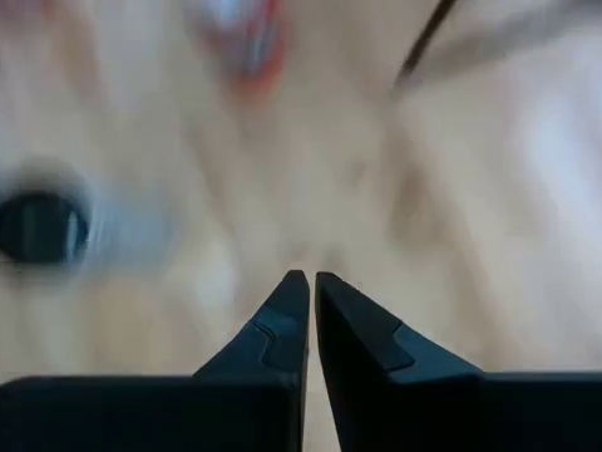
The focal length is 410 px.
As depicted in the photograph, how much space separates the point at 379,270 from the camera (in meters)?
0.35

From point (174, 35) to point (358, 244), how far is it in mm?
245

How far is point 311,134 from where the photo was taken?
35.4cm

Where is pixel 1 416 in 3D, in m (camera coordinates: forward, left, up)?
(0.033, 0.025, -0.016)

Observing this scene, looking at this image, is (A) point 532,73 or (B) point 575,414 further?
(A) point 532,73

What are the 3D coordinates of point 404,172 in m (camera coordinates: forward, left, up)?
(0.352, -0.088, 0.046)

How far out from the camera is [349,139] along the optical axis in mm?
354

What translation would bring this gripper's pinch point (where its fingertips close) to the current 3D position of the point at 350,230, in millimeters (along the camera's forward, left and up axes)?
(240, -37, 14)

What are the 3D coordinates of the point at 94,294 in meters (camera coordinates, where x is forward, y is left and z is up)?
(0.345, 0.179, -0.059)

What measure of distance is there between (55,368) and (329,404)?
0.24m

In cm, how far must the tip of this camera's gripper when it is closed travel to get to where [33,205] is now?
16.5

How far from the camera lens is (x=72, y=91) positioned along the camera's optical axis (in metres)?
0.35

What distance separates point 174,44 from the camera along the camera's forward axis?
0.35 m

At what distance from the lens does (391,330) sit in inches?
2.87

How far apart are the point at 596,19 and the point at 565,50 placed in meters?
0.04

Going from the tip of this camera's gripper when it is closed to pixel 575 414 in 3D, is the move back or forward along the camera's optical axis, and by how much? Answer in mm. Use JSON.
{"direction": "back", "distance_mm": 74}

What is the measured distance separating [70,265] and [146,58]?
23.4 centimetres

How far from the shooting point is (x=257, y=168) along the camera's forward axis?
0.35 m

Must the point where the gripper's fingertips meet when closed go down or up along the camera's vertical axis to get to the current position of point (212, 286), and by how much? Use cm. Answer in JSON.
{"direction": "down", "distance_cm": 3.5}

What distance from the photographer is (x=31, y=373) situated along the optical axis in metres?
0.34

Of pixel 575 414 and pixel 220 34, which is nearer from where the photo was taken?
pixel 575 414

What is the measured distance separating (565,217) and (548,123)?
0.265 feet

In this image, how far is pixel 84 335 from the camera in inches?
13.50

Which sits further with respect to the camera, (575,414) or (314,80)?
(314,80)

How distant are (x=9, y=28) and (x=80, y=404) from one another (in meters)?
0.45
